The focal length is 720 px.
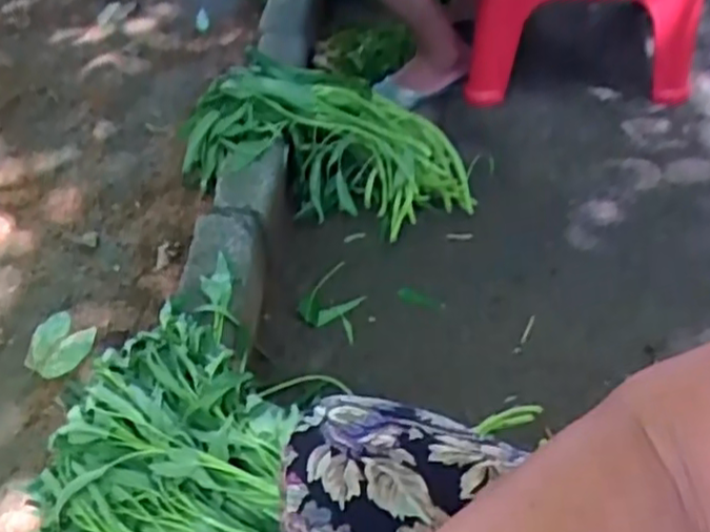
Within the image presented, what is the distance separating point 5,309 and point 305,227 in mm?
458

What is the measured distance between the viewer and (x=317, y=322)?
3.359 feet

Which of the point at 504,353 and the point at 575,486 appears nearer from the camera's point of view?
the point at 575,486

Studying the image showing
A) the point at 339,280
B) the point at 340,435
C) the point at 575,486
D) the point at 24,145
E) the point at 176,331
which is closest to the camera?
the point at 575,486

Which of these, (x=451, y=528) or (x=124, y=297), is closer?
(x=451, y=528)

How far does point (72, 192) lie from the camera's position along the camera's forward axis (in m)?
1.184

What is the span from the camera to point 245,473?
63.7 cm

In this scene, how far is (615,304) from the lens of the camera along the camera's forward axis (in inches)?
39.84

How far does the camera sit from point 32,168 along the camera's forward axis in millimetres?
1259

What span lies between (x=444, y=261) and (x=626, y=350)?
0.937ft

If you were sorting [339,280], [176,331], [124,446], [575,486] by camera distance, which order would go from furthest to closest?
[339,280] > [176,331] > [124,446] > [575,486]

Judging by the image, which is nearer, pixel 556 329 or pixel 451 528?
pixel 451 528

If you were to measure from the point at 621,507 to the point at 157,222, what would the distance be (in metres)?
0.953

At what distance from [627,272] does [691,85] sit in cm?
52.6

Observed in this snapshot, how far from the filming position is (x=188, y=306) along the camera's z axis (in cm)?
89.7

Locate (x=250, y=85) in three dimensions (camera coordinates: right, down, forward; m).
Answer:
(-0.155, -0.268, 1.071)

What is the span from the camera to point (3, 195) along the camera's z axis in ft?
4.059

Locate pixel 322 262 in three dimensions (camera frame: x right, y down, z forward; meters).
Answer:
(-0.050, -0.006, 1.096)

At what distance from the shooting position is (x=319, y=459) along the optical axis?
400 mm

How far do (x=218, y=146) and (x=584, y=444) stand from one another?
874 millimetres

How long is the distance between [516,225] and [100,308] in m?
0.644

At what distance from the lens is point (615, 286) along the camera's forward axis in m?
1.030

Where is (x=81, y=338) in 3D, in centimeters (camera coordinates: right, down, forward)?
(-37.4, 9.9, 97.8)
